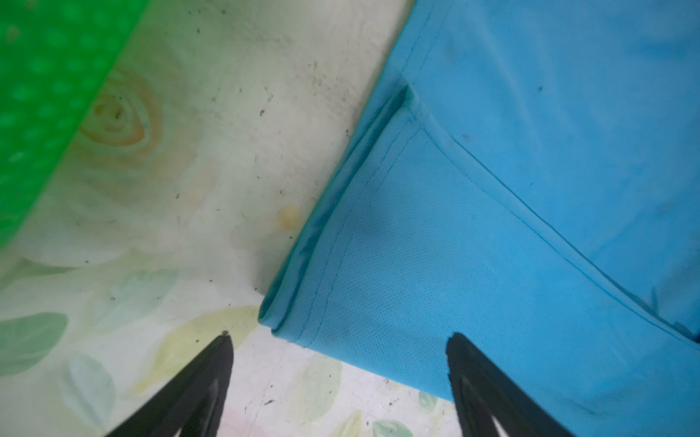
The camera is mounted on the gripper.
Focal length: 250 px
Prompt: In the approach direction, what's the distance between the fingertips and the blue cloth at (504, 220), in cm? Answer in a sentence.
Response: The approach-axis offset between the TCP and the blue cloth at (504, 220) is 7.0 cm.

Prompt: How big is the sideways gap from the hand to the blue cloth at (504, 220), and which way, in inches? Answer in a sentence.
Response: The left/right displacement of the blue cloth at (504, 220) relative to the tool tip is 4.0 in right.

